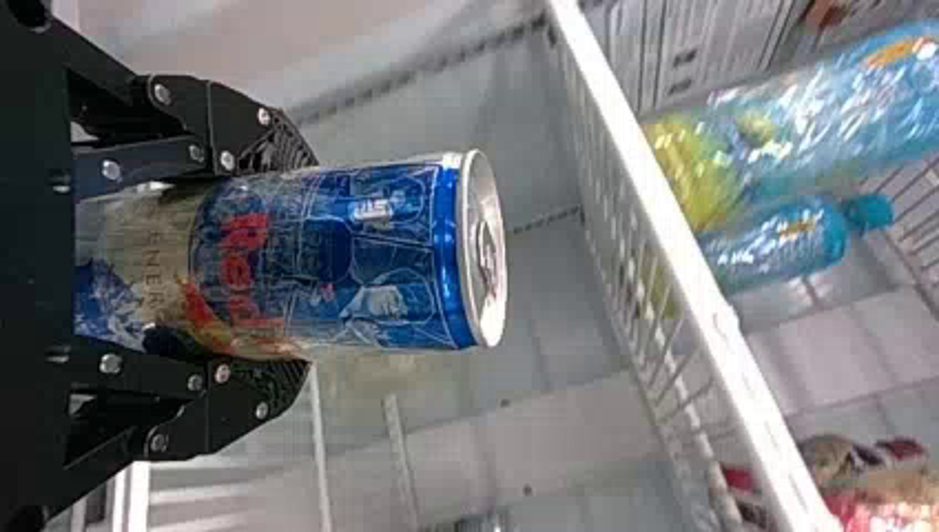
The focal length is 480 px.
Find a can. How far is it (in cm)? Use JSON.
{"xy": [295, 260], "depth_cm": 11.9}
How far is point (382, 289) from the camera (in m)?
0.113
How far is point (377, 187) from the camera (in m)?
0.120
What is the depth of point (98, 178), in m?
0.098
